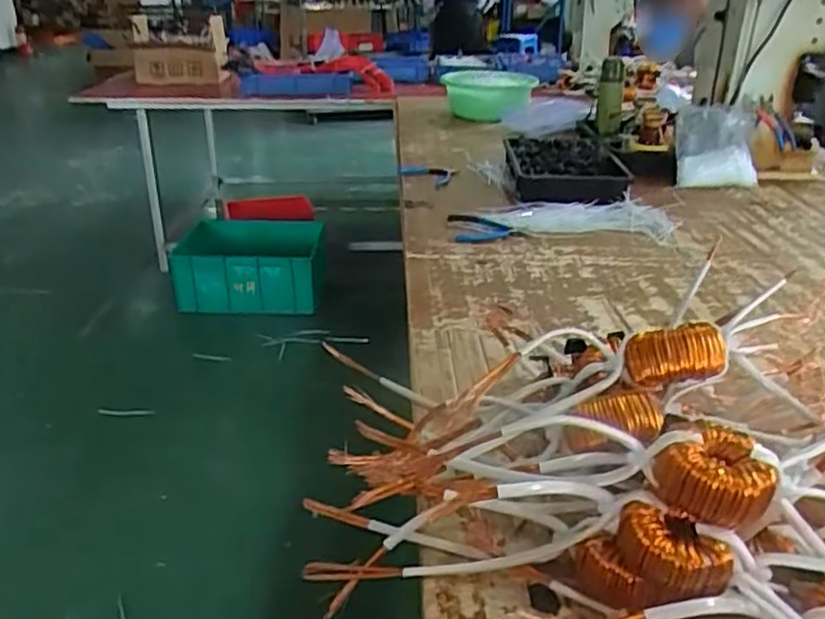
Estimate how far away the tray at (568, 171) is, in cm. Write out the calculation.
Opposite edges: (506, 166), (627, 168)
Real size: about 28.1 cm
Size in pixels = sqrt((627 - 506)^2 + (168 - 166)^2) = 121 px
Focal length: about 700 px
Depth = focal length * real size / size in pixels = 700 * 28.1 / 121 = 162.6 cm
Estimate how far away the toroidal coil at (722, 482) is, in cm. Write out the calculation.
Opposite edges: (652, 474), (779, 474)
Real size: about 9.1 cm
Size in pixels = 779 - 652 = 127 px
Depth = focal length * real size / size in pixels = 700 * 9.1 / 127 = 50.2 cm
